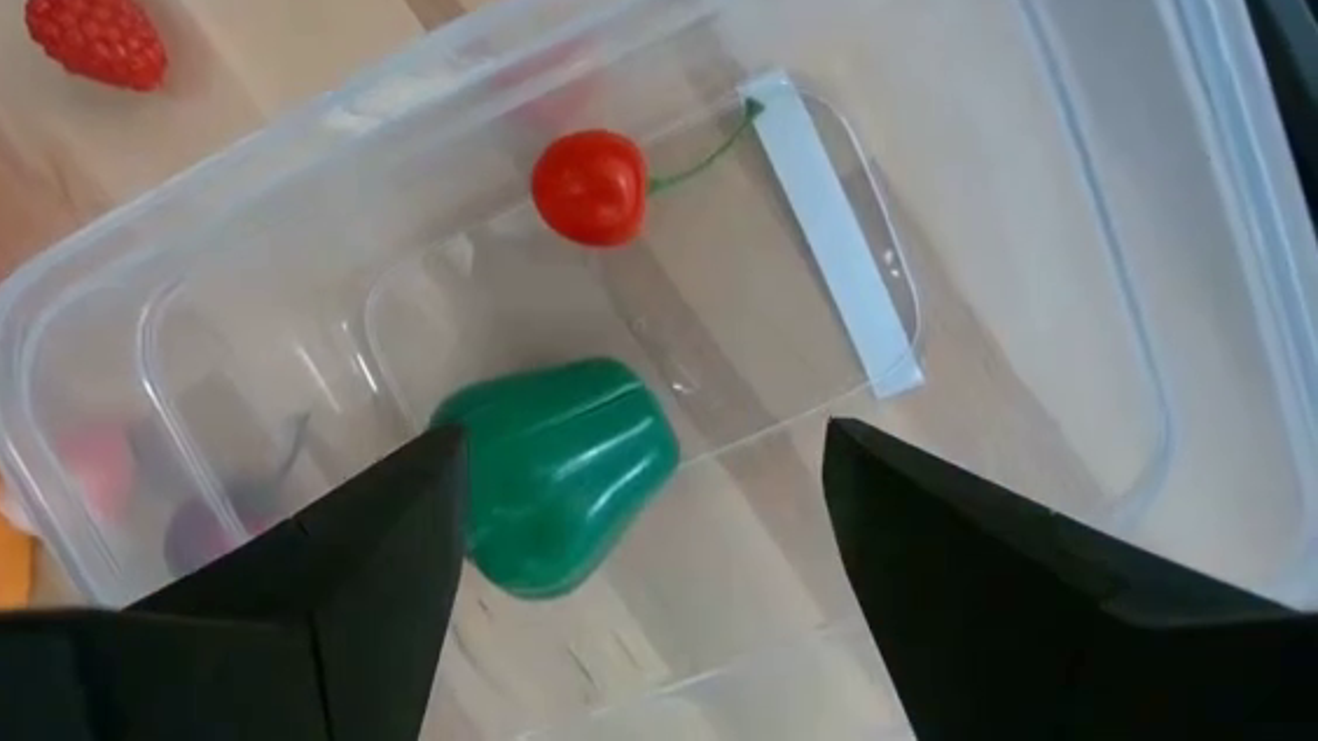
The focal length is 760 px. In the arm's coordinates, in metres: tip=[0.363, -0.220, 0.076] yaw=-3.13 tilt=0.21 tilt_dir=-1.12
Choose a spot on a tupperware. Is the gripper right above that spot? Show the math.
Tupperware: at (1038, 204)
Where the gripper would land: (657, 338)
Error right in the picture ≈ 0.089 m
Error up in the picture ≈ 0.034 m
Picture right, in the arm's axes = (cos(yaw), sin(yaw)) = (cos(-3.13), sin(-3.13)) = (-1.000, -0.012)
Picture up, in the arm's axes = (-sin(yaw), cos(yaw)) = (0.012, -1.000)
Move = error right · picture right + error up · picture up = 0.089 · (-1.000, -0.012) + 0.034 · (0.012, -1.000) = (-0.089, -0.035) m
Target = tip + move = (0.363, -0.220) + (-0.089, -0.035) = (0.274, -0.255) m
Distance to move = √((-0.089)² + (-0.035)²) = 0.096 m
Lined up (within 0.02 m)? 0.096 ≥ 0.02, so no
